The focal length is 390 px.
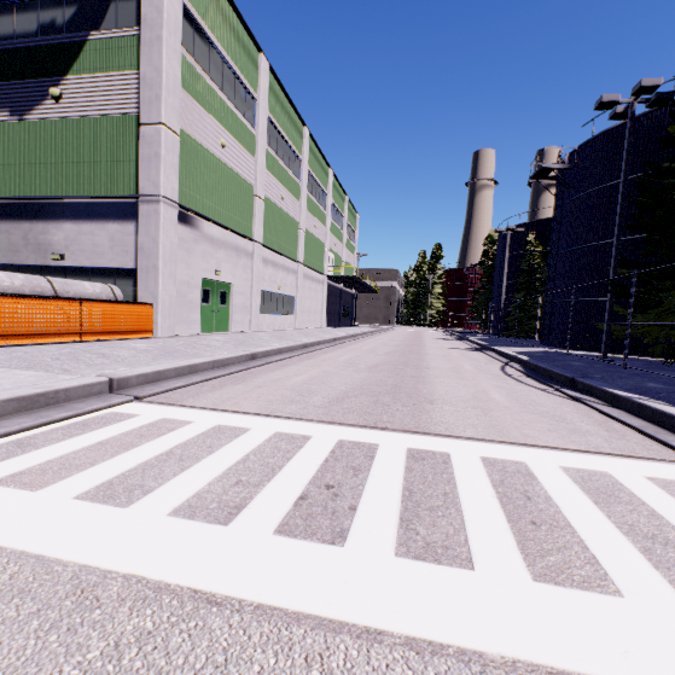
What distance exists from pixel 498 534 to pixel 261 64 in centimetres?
2530

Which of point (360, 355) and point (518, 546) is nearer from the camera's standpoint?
point (518, 546)

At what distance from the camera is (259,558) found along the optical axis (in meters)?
1.99

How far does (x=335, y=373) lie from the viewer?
8.70 meters

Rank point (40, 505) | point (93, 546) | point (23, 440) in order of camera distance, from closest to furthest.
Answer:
point (93, 546), point (40, 505), point (23, 440)

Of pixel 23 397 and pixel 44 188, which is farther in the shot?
pixel 44 188

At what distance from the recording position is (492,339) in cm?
3228

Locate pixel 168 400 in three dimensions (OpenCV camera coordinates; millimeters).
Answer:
(-2338, 879, 5339)

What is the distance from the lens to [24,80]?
1531cm

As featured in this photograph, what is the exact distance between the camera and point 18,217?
15.6 metres

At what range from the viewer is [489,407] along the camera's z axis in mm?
6010

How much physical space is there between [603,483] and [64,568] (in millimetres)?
3835

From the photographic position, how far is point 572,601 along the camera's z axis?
179cm

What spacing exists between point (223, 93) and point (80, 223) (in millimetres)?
8805

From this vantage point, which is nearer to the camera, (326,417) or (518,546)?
(518,546)

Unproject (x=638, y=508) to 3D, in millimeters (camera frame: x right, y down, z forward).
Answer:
(2212, 1264, 2790)

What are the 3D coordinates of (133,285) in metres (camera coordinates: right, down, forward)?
(-7.75, -1.95, 14.81)

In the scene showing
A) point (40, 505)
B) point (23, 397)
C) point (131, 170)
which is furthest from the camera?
point (131, 170)

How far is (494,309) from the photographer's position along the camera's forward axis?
4621 cm

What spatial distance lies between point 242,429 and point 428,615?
2.93 meters

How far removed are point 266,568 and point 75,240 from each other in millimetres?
17134

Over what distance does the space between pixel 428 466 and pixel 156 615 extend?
2.40m

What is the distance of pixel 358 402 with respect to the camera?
584cm
